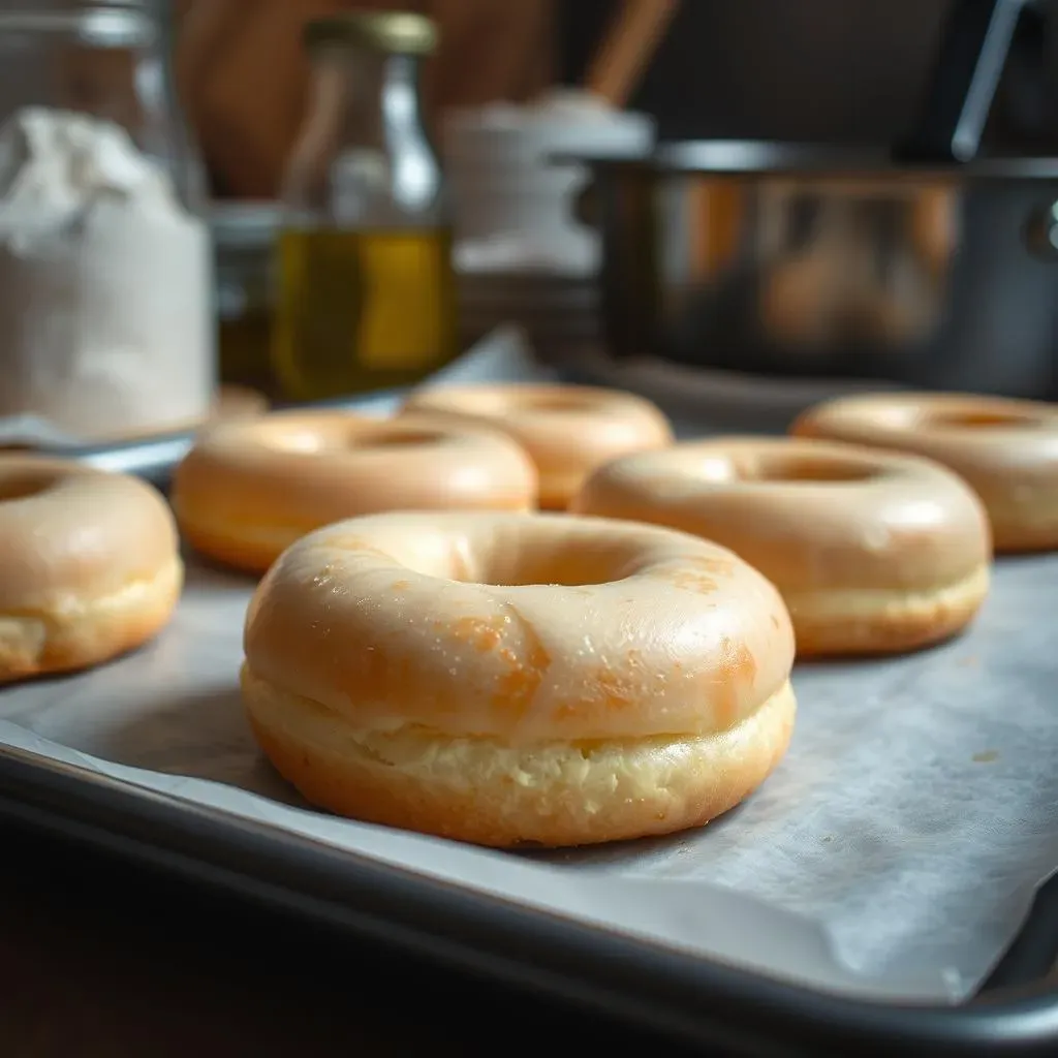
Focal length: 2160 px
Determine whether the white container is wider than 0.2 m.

No.

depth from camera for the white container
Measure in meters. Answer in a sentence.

I'd say 0.825 m.

